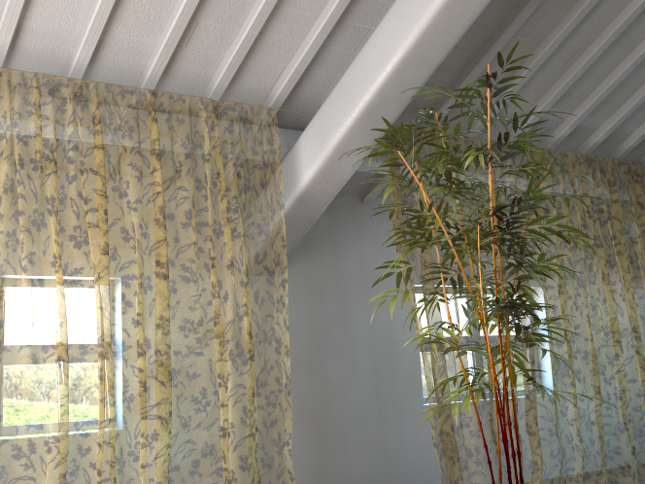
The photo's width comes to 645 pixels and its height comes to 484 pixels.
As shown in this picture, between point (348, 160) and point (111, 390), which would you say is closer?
point (348, 160)

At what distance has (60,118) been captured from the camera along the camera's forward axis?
10.9 m

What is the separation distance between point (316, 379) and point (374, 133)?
2.00 meters

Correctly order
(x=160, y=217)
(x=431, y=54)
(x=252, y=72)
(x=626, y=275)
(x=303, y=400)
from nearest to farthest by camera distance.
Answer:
1. (x=431, y=54)
2. (x=252, y=72)
3. (x=303, y=400)
4. (x=626, y=275)
5. (x=160, y=217)

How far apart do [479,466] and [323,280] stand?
13.7 ft

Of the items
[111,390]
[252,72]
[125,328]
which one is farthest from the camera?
[111,390]

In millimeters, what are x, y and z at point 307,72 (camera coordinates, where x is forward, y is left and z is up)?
(5318, 94, 1055)

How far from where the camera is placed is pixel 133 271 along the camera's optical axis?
10.8 meters

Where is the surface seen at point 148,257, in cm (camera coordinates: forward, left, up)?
(978, 198, -17)

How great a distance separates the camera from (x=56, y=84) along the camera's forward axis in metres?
11.2

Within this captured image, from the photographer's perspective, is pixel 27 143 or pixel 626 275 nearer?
pixel 27 143

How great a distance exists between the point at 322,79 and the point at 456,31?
3.70ft

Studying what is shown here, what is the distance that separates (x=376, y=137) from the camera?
5112 mm

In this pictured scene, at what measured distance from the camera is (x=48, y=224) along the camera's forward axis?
11.2m

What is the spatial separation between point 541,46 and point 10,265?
25.1 feet

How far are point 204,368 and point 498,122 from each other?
5.29 metres

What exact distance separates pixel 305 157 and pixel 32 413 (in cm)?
690

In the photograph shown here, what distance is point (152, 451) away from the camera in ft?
33.0

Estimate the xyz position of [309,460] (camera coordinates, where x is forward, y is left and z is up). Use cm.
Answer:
(605, 9, -151)

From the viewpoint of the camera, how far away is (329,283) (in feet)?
21.0

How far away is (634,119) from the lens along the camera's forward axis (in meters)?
7.00

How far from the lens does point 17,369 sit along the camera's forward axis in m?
10.8

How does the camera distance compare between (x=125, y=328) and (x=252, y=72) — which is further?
(x=125, y=328)
